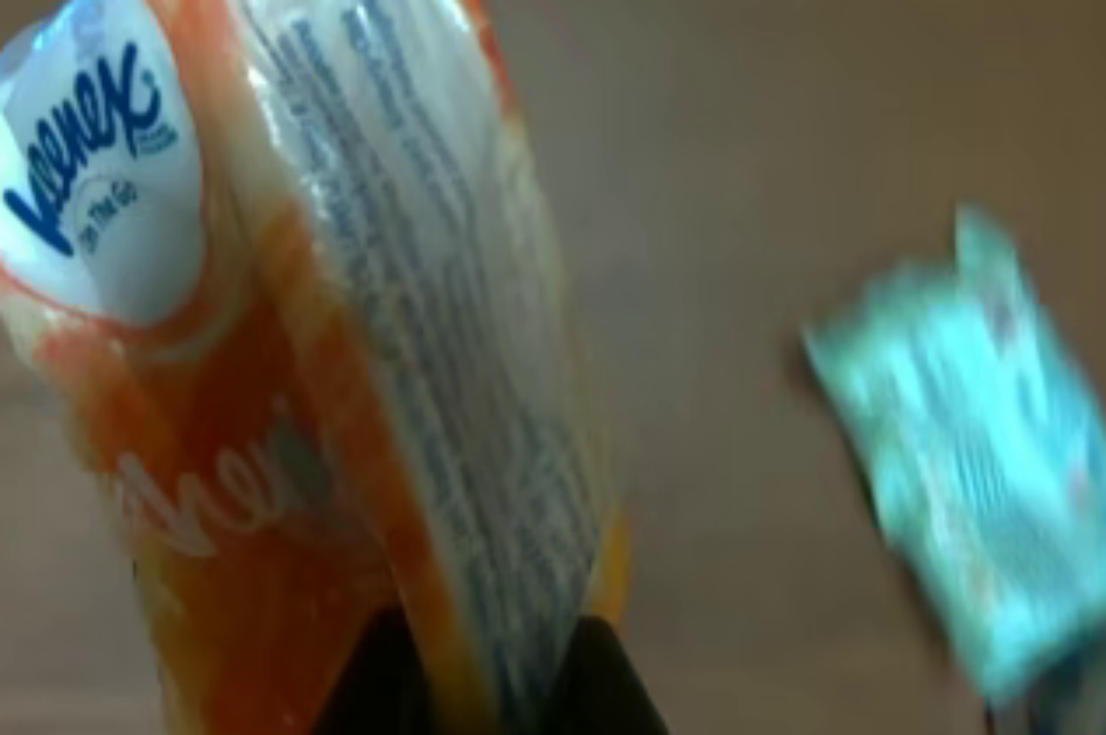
Tell me how far into the scene the teal packet sits, measured from the camera. (in inches) Leave out the unit.
14.0

What is the maximum extent of the teal packet, in inches? Leave out the unit.
5.0

How wide do my fingers need to spread to hold the teal packet, in inches? Leave out the unit.
3.1

